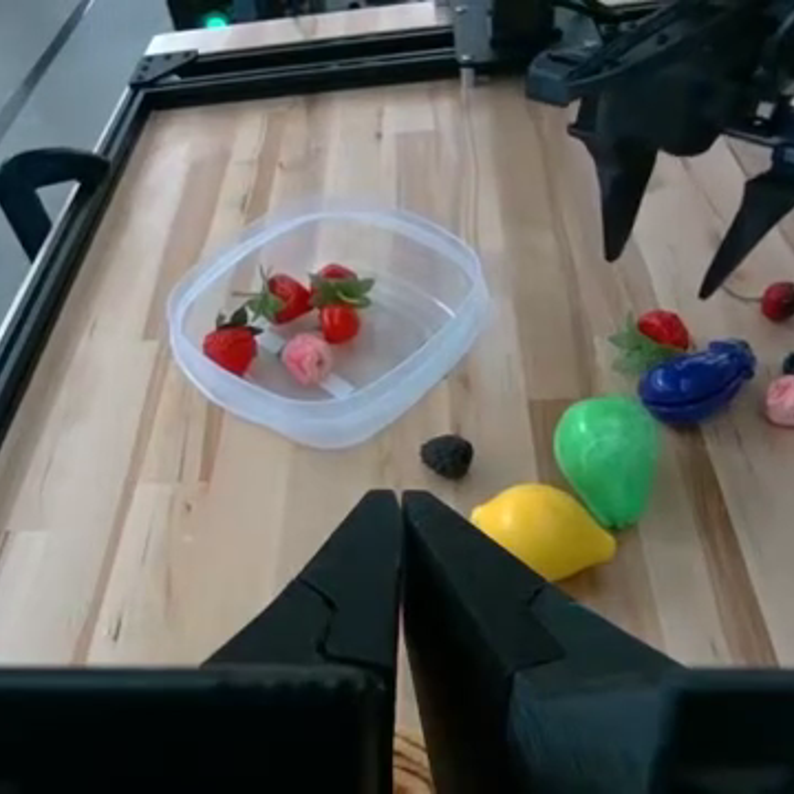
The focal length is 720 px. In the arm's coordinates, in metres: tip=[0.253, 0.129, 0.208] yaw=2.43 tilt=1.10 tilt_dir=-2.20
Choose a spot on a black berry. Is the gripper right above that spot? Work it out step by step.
Black berry: at (444, 453)
Going straight down, the gripper lands: below the image
Error right in the image ≈ 0.010 m
Error up in the image ≈ 0.179 m
Image right, in the arm's axes = (cos(yaw), sin(yaw)) = (cos(2.43), sin(2.43)) = (-0.757, 0.653)
Image up, in the arm's axes = (-sin(yaw), cos(yaw)) = (-0.653, -0.757)
Move = error right · image right + error up · image up = 0.010 · (-0.757, 0.653) + 0.179 · (-0.653, -0.757) = (-0.124, -0.129) m
Goal = tip + move = (0.253, 0.129) + (-0.124, -0.129) = (0.129, 0.000) m
Distance to move = √((-0.124)² + (-0.129)²) = 0.179 m
Lined up (within 0.02 m)? 0.179 ≥ 0.02, so no
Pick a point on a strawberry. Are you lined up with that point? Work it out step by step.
Strawberry: at (230, 342)
Going straight down, the gripper lands: below the image
Error right in the image ≈ -0.117 m
Error up in the image ≈ 0.277 m
Image right, in the arm's axes = (cos(yaw), sin(yaw)) = (cos(2.43), sin(2.43)) = (-0.757, 0.653)
Image up, in the arm's axes = (-sin(yaw), cos(yaw)) = (-0.653, -0.757)
Move = error right · image right + error up · image up = -0.117 · (-0.757, 0.653) + 0.277 · (-0.653, -0.757) = (-0.092, -0.286) m
Goal = tip + move = (0.253, 0.129) + (-0.092, -0.286) = (0.161, -0.157) m
Distance to move = √((-0.092)² + (-0.286)²) = 0.300 m
Lined up (within 0.02 m)? 0.300 ≥ 0.02, so no
